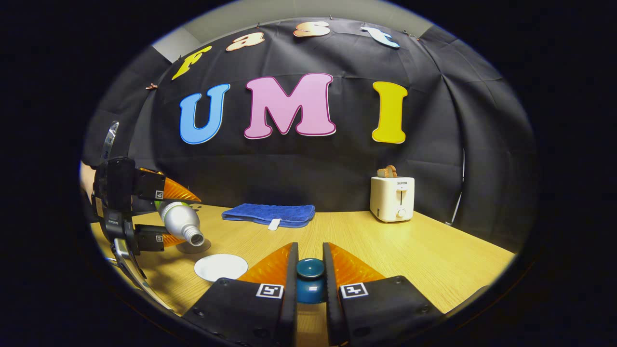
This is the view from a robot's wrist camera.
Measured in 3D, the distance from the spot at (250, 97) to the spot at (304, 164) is 41.8 cm.
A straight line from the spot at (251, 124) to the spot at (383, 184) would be 57.7 cm long.
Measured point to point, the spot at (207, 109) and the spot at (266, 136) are 36.1 cm apart.
